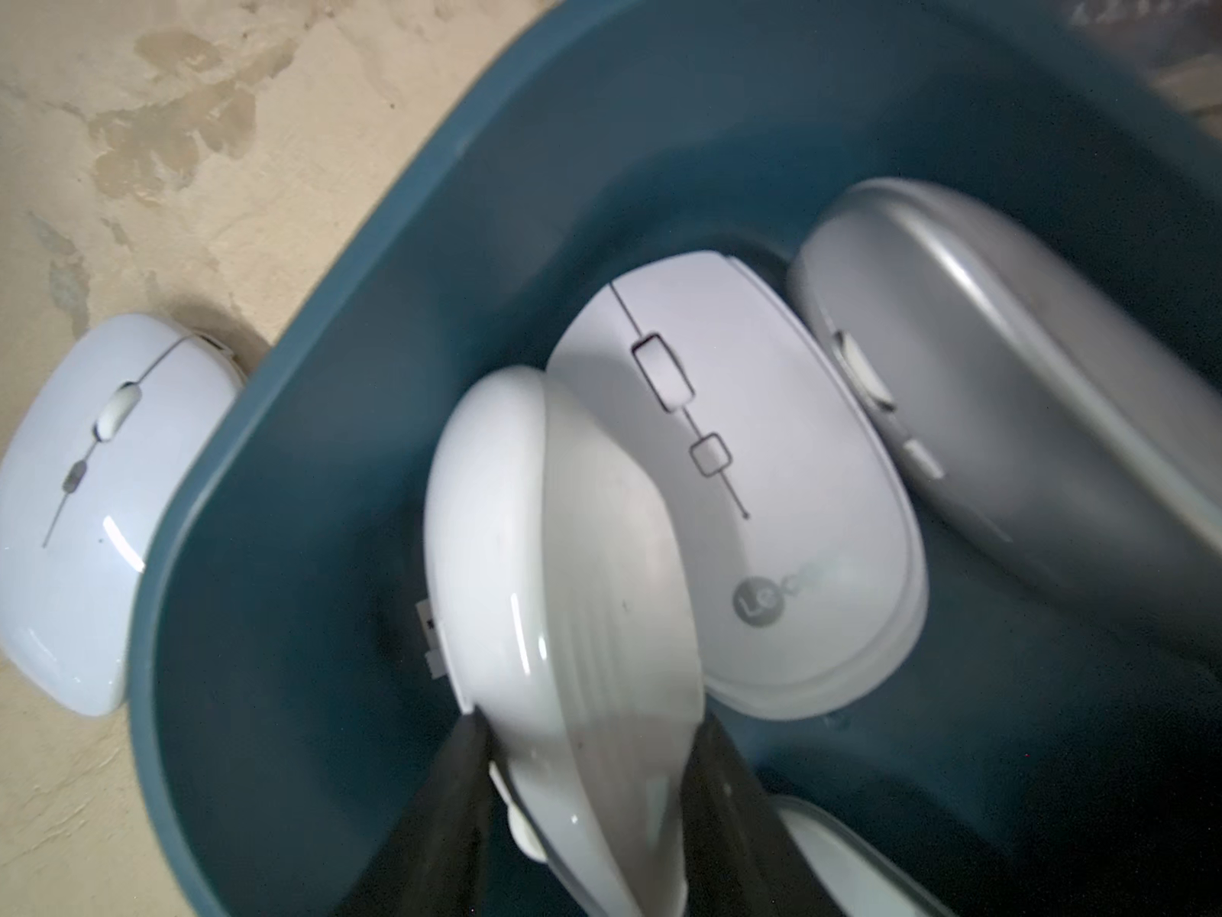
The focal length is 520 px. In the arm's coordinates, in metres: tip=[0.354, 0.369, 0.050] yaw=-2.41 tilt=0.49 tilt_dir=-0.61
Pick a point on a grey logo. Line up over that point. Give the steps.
Grey logo: at (758, 603)
Where the gripper would land: (591, 747)
Error right in the image ≈ 0.033 m
Error up in the image ≈ 0.023 m
Image right, in the arm's axes = (cos(yaw), sin(yaw)) = (cos(-2.41), sin(-2.41)) = (-0.744, -0.668)
Image up, in the arm's axes = (-sin(yaw), cos(yaw)) = (0.668, -0.744)
Move = error right × image right + error up × image up = 0.033 × (-0.744, -0.668) + 0.023 × (0.668, -0.744) = (-0.009, -0.039) m
New position = tip + move = (0.354, 0.369) + (-0.009, -0.039) = (0.345, 0.330) m
Distance to move = √((-0.009)² + (-0.039)²) = 0.040 m
Lined up before the move (within 0.02 m)? 0.040 ≥ 0.02, so no
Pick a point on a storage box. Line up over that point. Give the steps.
Storage box: at (340, 318)
Where the gripper would land: (591, 747)
Error right in the image ≈ -0.036 m
Error up in the image ≈ 0.070 m
Image right, in the arm's axes = (cos(yaw), sin(yaw)) = (cos(-2.41), sin(-2.41)) = (-0.744, -0.668)
Image up, in the arm's axes = (-sin(yaw), cos(yaw)) = (0.668, -0.744)
Move = error right × image right + error up × image up = -0.036 × (-0.744, -0.668) + 0.070 × (0.668, -0.744) = (0.074, -0.028) m
New position = tip + move = (0.354, 0.369) + (0.074, -0.028) = (0.428, 0.341) m
Distance to move = √(0.074² + (-0.028)²) = 0.079 m
Lined up before the move (within 0.02 m)? 0.079 ≥ 0.02, so no
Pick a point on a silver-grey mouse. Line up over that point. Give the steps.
Silver-grey mouse: at (1054, 398)
Where the gripper would land: (591, 747)
Error right in the image ≈ 0.070 m
Error up in the image ≈ 0.058 m
Image right, in the arm's axes = (cos(yaw), sin(yaw)) = (cos(-2.41), sin(-2.41)) = (-0.744, -0.668)
Image up, in the arm's axes = (-sin(yaw), cos(yaw)) = (0.668, -0.744)
Move = error right × image right + error up × image up = 0.070 × (-0.744, -0.668) + 0.058 × (0.668, -0.744) = (-0.013, -0.090) m
New position = tip + move = (0.354, 0.369) + (-0.013, -0.090) = (0.341, 0.279) m
Distance to move = √((-0.013)² + (-0.090)²) = 0.091 m
Lined up before the move (within 0.02 m)? 0.091 ≥ 0.02, so no
